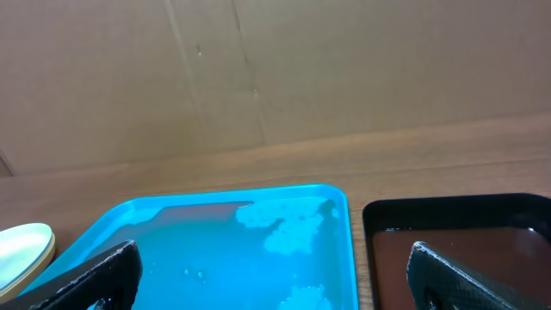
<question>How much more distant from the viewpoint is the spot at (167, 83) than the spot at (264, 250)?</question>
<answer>It's 295 mm deeper.</answer>
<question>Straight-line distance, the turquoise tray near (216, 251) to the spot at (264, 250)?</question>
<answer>I'd say 66 mm.</answer>
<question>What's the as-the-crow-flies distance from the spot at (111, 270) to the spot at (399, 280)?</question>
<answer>The distance is about 274 mm.</answer>
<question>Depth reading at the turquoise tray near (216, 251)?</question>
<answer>366 mm, roughly.</answer>
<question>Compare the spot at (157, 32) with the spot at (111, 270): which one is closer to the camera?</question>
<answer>The spot at (111, 270), it seems.</answer>
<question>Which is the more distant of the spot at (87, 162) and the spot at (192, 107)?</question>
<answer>the spot at (87, 162)</answer>
